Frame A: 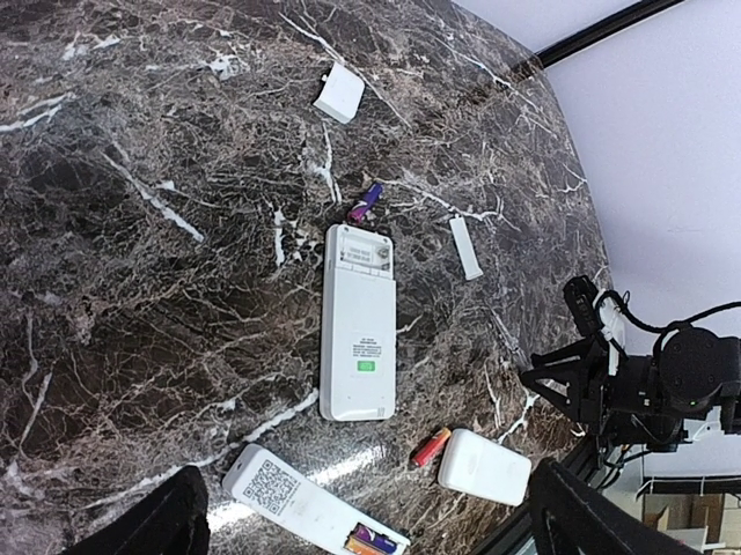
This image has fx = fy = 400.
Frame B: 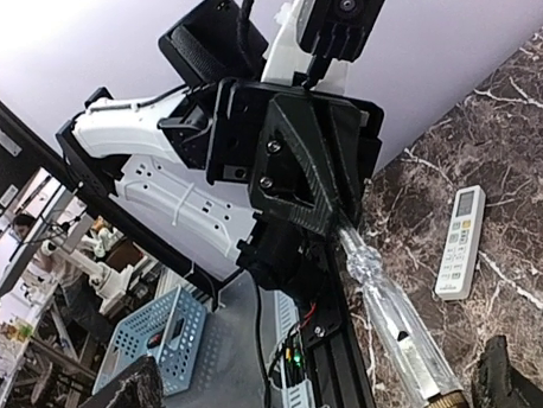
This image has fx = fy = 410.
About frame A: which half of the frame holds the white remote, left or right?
left
